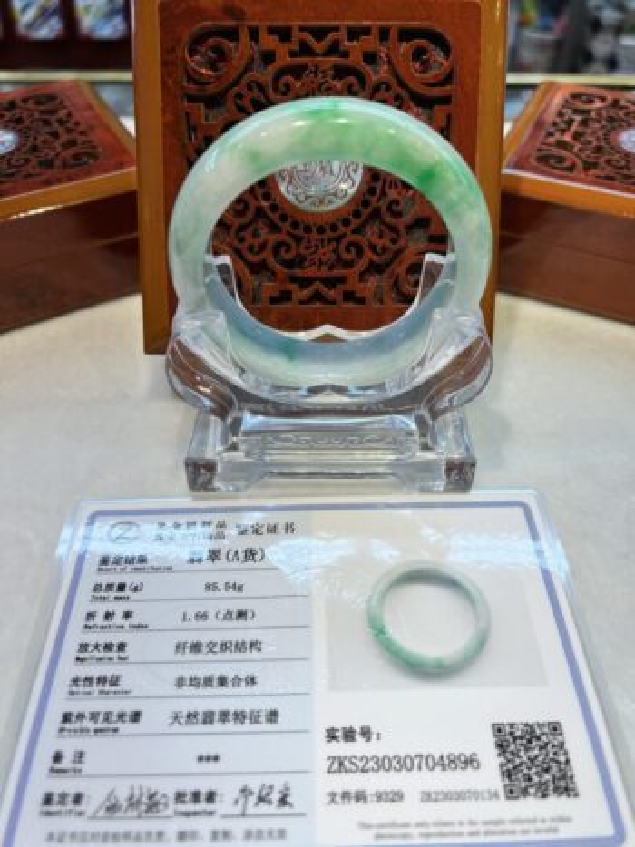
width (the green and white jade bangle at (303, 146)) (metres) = 0.07
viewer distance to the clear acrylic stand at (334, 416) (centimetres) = 36
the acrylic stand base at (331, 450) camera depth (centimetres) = 36
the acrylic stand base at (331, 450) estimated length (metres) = 0.07
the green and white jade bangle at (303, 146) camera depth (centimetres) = 32
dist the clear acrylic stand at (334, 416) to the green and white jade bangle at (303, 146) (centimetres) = 7
